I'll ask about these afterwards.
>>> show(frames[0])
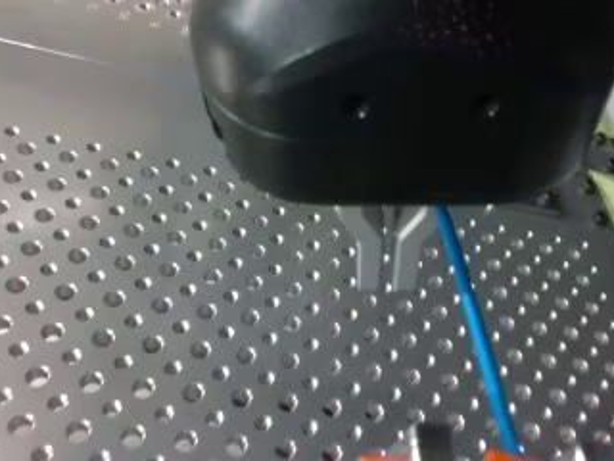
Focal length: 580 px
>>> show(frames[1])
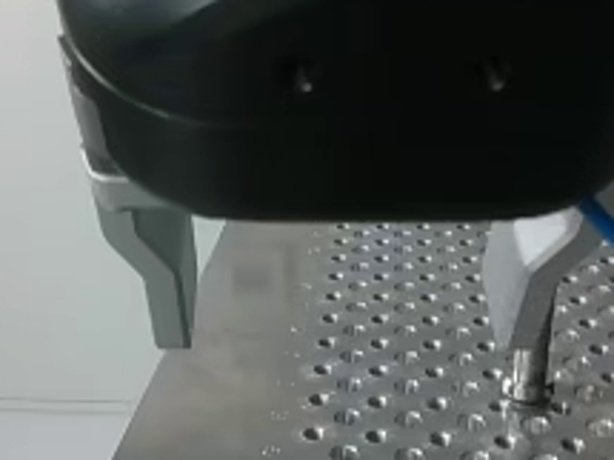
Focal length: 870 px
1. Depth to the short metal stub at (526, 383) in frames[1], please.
approx. 11.4 inches
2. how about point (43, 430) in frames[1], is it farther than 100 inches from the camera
nope
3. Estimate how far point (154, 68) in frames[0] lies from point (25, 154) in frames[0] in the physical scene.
approx. 4.0 inches
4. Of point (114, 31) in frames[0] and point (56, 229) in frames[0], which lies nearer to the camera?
point (56, 229) in frames[0]
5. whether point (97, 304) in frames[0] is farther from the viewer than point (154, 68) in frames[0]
nope
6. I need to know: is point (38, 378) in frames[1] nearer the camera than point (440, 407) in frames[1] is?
nope
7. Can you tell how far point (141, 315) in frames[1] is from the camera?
approx. 54.4 inches
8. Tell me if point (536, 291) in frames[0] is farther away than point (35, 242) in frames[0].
yep
